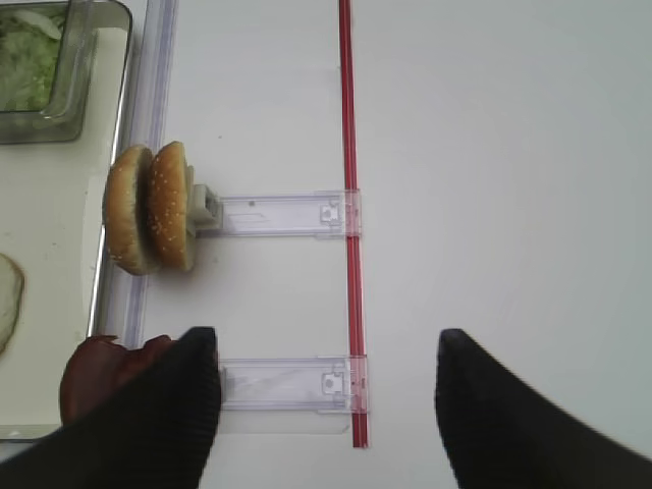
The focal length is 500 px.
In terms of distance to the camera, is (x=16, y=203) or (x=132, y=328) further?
(x=16, y=203)

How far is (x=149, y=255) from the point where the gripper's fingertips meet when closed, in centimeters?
24.0

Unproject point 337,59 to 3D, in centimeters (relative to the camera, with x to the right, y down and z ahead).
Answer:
(0.8, -15.1, 44.6)

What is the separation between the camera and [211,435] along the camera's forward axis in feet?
0.370

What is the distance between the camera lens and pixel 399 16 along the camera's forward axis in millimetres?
461

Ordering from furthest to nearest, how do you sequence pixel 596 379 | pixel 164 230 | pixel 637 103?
1. pixel 637 103
2. pixel 596 379
3. pixel 164 230

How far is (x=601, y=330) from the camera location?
35.9 centimetres

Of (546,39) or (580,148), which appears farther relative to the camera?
(546,39)

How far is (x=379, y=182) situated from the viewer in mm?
403

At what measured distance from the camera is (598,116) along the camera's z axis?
0.419 m

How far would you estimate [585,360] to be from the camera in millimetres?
352

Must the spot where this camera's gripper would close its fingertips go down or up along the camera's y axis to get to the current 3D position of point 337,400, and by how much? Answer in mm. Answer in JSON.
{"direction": "down", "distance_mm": 86}

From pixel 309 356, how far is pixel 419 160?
18.0cm

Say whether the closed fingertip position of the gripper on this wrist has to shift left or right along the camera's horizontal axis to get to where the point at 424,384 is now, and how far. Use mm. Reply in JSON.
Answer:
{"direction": "right", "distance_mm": 67}

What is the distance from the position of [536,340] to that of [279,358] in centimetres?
18.4

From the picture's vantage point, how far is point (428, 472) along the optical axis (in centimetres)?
33.1

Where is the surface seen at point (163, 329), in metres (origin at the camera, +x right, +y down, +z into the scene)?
(-0.122, 0.074, 0.367)

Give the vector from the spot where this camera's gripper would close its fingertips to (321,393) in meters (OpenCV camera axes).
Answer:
(-0.005, 0.082, 0.230)

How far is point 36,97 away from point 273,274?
0.240m

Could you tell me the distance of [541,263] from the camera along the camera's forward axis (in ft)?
1.236

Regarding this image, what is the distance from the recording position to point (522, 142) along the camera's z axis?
41.3cm

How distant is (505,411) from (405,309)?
0.948ft

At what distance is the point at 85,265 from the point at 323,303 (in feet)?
0.608

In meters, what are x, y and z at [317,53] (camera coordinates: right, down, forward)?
(-0.010, -0.158, 0.448)

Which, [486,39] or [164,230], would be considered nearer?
[164,230]

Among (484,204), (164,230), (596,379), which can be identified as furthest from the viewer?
(484,204)

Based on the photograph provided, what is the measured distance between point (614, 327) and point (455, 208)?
140mm
